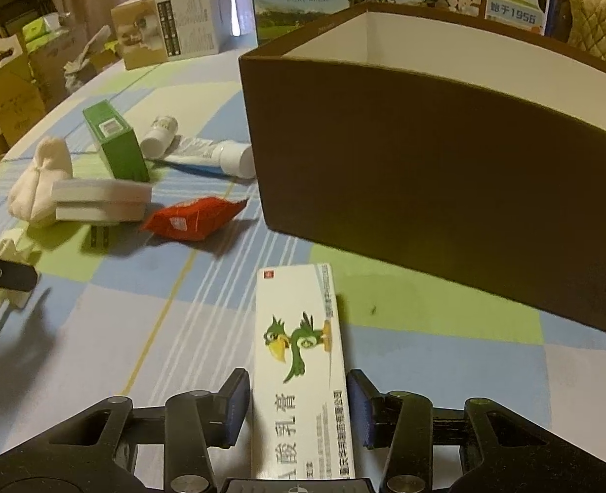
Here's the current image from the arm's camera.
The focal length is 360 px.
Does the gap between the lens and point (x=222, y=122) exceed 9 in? Yes
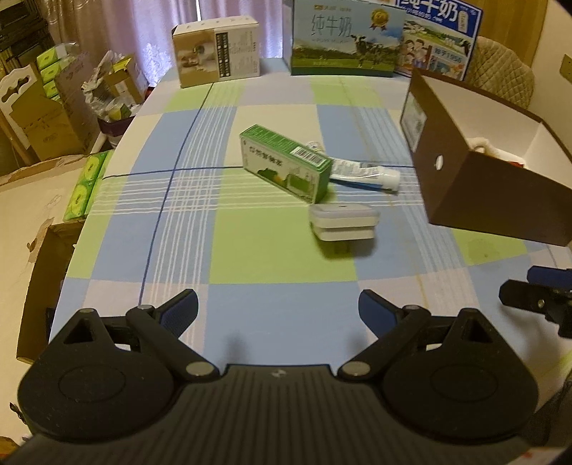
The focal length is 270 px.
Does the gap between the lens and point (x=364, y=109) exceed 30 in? No
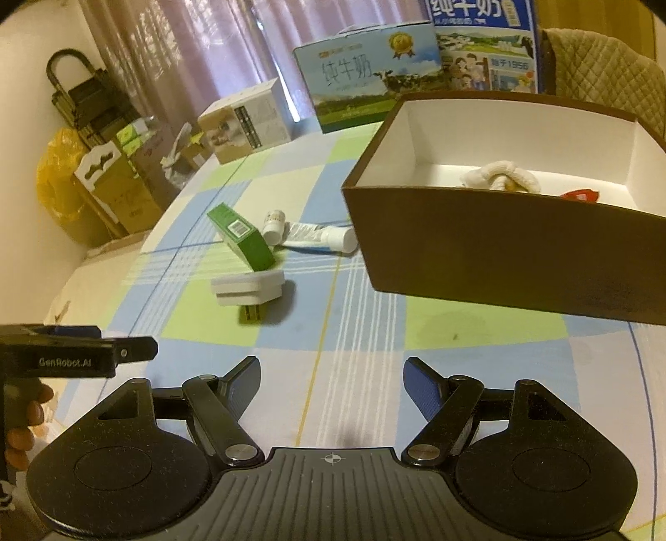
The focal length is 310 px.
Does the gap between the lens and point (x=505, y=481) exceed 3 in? No
